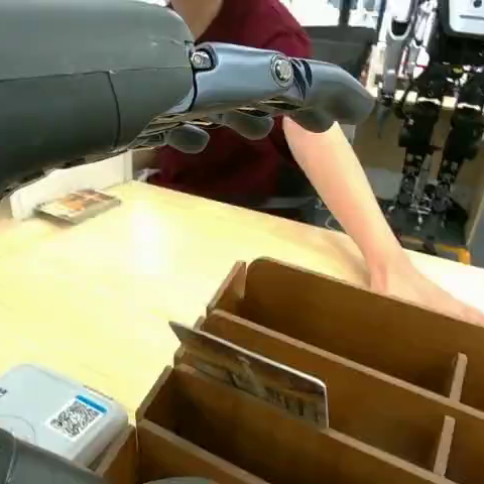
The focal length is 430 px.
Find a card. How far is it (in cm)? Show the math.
Pixel: (289, 388)
Edges: (184, 347), (327, 406)
Span in pixels = √((327 − 184)² + (406 − 347)²) = 155 px
True span ≈ 5.1 cm
Distance = focal length × true span ÷ span in pixels = 430 × 5.1 ÷ 155 = 14.1 cm
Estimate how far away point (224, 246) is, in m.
0.516
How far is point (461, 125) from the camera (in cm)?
170.5
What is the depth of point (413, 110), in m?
1.751
